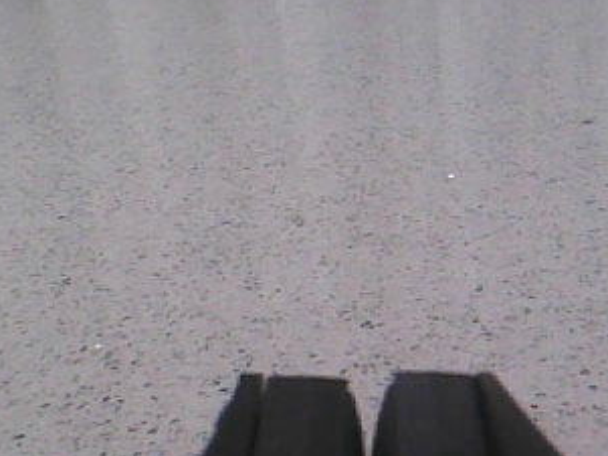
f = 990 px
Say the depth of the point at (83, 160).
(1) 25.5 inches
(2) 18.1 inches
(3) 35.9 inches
2
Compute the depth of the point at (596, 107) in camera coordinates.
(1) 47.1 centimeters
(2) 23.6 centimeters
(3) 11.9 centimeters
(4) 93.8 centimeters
1
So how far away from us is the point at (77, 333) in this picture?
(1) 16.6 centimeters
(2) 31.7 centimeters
2
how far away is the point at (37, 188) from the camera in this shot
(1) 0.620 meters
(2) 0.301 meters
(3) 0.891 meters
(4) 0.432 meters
4
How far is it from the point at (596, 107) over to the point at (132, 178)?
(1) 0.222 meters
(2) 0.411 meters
1
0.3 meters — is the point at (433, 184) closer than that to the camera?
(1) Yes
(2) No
2
